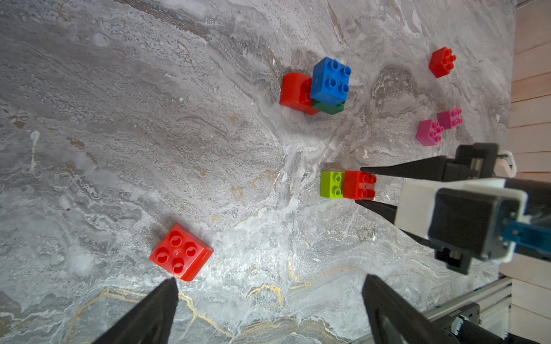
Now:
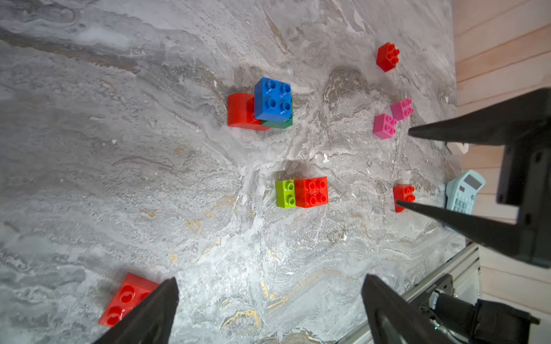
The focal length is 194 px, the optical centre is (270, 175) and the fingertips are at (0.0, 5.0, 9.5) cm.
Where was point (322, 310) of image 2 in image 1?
[341, 305]
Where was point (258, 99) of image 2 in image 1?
[318, 78]
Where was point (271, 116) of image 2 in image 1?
[327, 96]
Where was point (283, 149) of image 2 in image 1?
[327, 136]
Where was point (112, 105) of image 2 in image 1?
[184, 66]
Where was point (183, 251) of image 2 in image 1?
[224, 214]
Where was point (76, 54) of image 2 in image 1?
[162, 15]
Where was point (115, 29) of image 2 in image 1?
out of view
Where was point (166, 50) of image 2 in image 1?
[235, 23]
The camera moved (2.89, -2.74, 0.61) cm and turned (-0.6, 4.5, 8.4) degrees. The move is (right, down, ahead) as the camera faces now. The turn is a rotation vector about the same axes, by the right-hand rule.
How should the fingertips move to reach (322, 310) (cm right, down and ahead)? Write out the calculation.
In image 1: (341, 305)
Lens distortion: small
Corrected for the turn = (341, 305) rotated by (0.6, -4.5, -8.4) degrees = (341, 288)
Disparity in y = 288 - 310 = -22 px
Pixels from centre = 288 - 175 = 113 px
Depth = (focal length * move down - pixels from centre * move ahead) / disparity = (194 * (-2.74) - 113 * 0.61) / (-22) = (-531.56 - 68.93) / (-22) = -600.49 / (-22) = 27.3 cm
Right of the camera: about 7.3 cm
Down from the camera: about 17.9 cm
Offset = (right, down, depth) - fingertips = (7.3, 17.9, 27.3) - (0.0, 5.0, 9.5) = (7.3, 12.9, 17.8) cm
Would closing now pinch that exact spot? no
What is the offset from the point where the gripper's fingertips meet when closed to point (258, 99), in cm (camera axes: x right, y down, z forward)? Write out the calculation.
In image 1: (318, 78)
Lens distortion: small
Corrected for the turn = (318, 78) rotated by (0.6, -4.5, -8.4) degrees = (288, 72)
Disparity in x = 288 - 258 = 30 px
Pixels from centre = 288 - 270 = 18 px
Depth = (focal length * move right - pixels from centre * move ahead) / disparity = (194 * 2.89 - 18 * 0.61) / 30 = (560.66 - 10.98) / 30 = 549.68 / 30 = 18.3 cm
Right of the camera: about -1.1 cm
Down from the camera: about -6.8 cm
Offset = (right, down, depth) - fingertips = (-1.1, -6.8, 18.3) - (0.0, 5.0, 9.5) = (-1.1, -11.8, 8.8) cm
Would closing now pinch that exact spot? no
